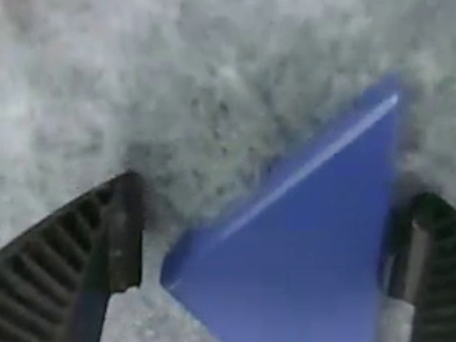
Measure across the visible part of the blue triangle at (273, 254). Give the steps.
Physical size ≈ 3.2 cm
Edges: (177, 244), (381, 266)
Apparent size = √((381 - 177)² + (266 - 244)²) = 205 px
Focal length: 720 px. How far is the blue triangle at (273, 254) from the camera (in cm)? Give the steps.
Distance from the camera = focal length · physical size / apparent size = 720 · 3.2 / 205 = 11.2 cm
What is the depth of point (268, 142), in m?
0.112
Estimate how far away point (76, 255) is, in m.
0.102
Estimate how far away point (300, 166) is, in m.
0.107
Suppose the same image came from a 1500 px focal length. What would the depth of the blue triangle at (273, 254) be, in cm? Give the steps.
Distance from the camera = focal length · physical size / apparent size = 1500 · 3.2 / 205 = 23.4 cm
